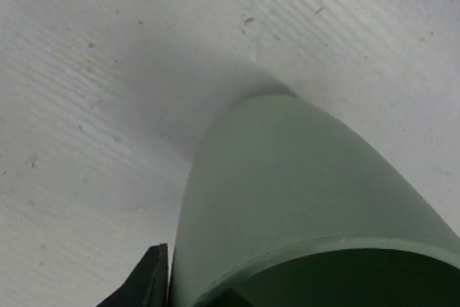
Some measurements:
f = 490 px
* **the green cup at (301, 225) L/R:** right
